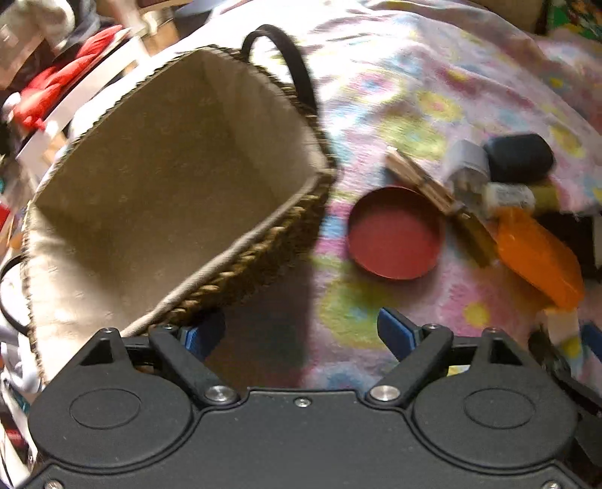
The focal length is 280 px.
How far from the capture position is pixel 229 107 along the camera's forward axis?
197mm

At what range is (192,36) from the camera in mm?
455

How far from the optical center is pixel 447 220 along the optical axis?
20.3 centimetres

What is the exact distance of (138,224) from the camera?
0.233m

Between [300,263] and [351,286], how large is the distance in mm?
42

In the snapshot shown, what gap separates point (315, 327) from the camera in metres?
0.192

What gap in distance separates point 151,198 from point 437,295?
0.259m

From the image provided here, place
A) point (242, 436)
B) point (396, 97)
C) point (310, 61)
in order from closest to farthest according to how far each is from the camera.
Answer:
point (242, 436), point (396, 97), point (310, 61)

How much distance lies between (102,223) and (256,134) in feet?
0.572

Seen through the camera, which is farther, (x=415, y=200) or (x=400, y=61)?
(x=400, y=61)

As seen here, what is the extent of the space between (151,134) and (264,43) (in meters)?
0.306

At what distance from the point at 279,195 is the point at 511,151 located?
213 millimetres

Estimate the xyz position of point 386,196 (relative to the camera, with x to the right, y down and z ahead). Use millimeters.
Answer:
(65, -39, 213)

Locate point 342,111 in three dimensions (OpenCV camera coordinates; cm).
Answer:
(4.0, -13.8, 26.4)

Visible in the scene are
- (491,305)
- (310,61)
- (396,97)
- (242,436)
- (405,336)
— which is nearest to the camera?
(242,436)

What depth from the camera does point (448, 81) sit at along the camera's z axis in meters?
0.265

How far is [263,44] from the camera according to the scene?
1.242 ft

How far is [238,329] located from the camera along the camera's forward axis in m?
0.197

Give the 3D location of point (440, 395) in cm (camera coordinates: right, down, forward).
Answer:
(3.3, 3.6, 5.5)

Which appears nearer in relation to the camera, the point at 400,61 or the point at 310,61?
the point at 400,61

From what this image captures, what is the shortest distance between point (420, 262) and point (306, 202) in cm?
11.8

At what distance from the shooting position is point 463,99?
0.255 meters

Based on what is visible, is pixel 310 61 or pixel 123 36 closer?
pixel 310 61
